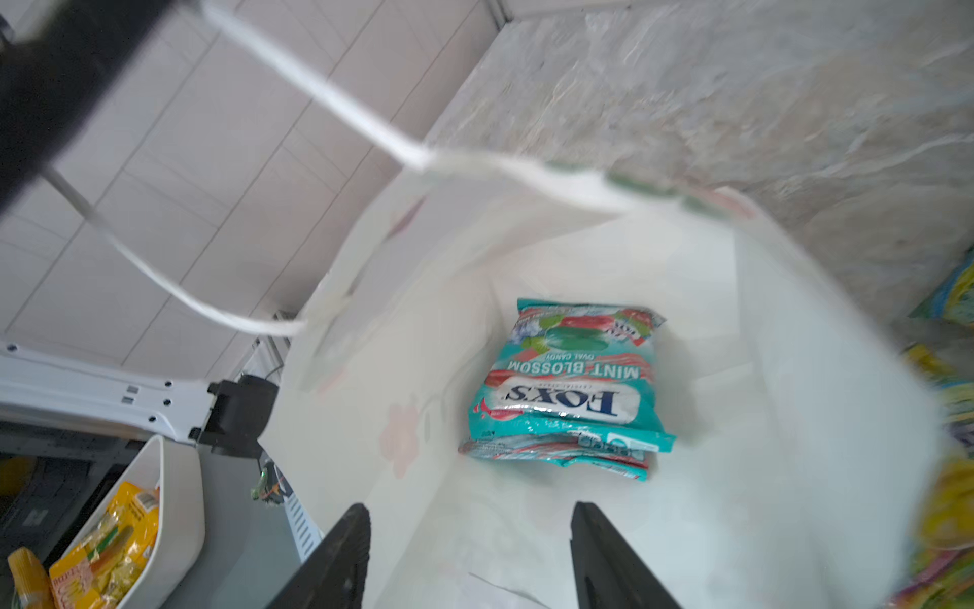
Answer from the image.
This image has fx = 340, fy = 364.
Operator: Given the gripper's current pointing direction, how far ahead of the fingertips is the teal snack near (569,377)?
Robot: 14cm
Operator: sideways move needed to align with the teal snack near (569,377)?
Robot: 7cm to the right
